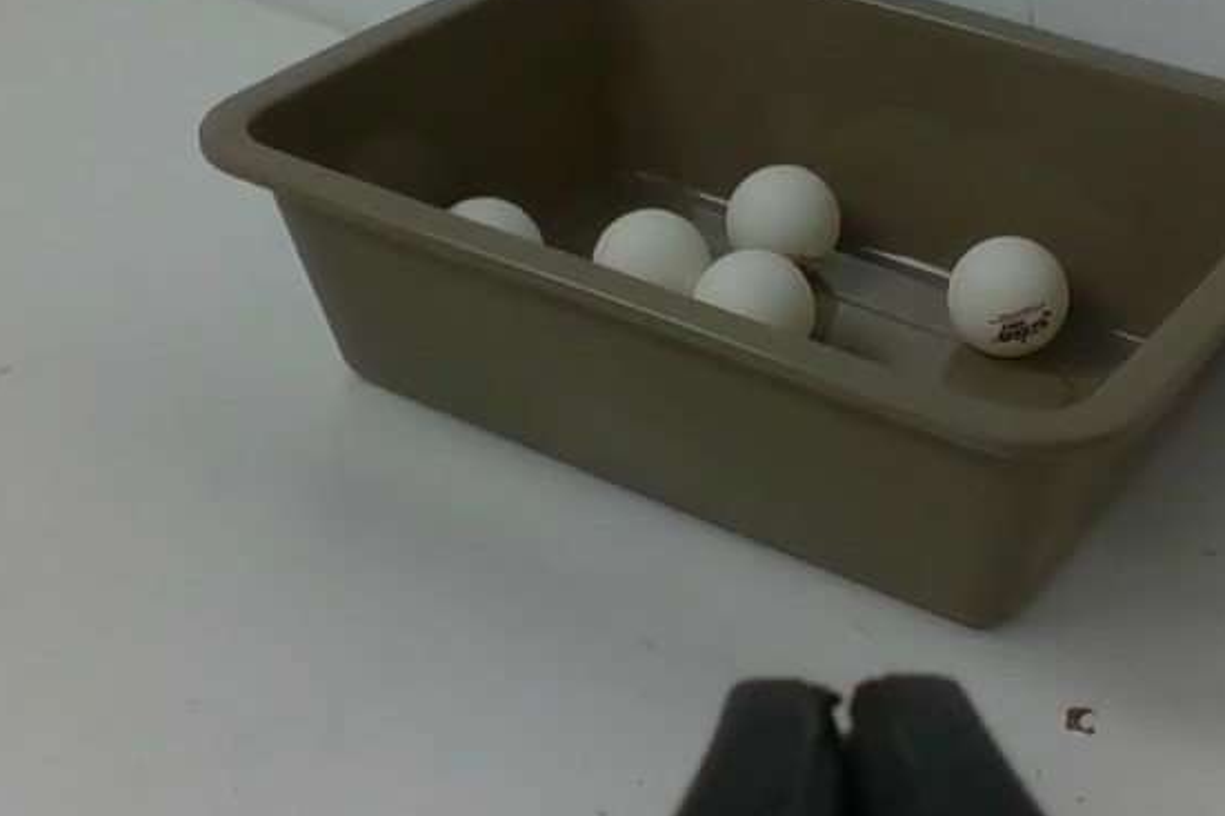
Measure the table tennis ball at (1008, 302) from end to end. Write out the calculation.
Actual size ≈ 4.0 cm
Edges: (1008, 236), (1008, 356)
Size in pixels = 356 - 236 = 120 px
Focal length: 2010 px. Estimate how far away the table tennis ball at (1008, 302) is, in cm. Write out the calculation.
Distance = focal length × actual size / size in pixels = 2010 × 4.0 / 120 = 67.0 cm
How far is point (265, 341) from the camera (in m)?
0.681
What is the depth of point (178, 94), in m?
0.836
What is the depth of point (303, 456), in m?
0.627
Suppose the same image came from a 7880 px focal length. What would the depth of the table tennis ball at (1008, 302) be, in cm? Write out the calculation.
Distance = focal length × actual size / size in pixels = 7880 × 4.0 / 120 = 262.7 cm
